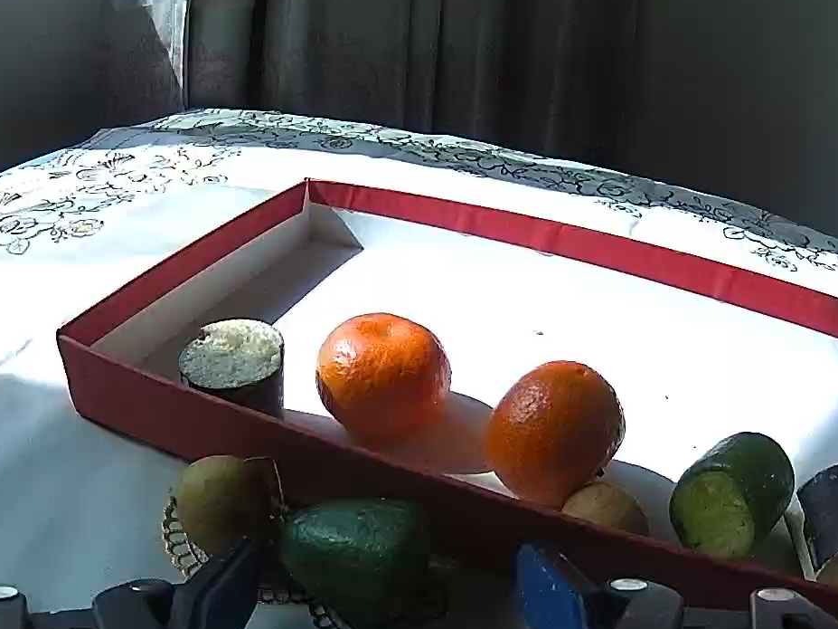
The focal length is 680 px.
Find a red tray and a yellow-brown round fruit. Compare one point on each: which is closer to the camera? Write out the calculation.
Red tray: pixel (140, 403), depth ≈ 20.8 cm
Yellow-brown round fruit: pixel (217, 502), depth ≈ 17.3 cm
Depths: 17.3 < 20.8
Closer: yellow-brown round fruit
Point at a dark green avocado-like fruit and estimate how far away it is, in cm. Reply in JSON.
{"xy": [353, 557], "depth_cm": 15.8}
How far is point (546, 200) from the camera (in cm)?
46.1
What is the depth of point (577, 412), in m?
0.186
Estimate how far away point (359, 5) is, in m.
0.752
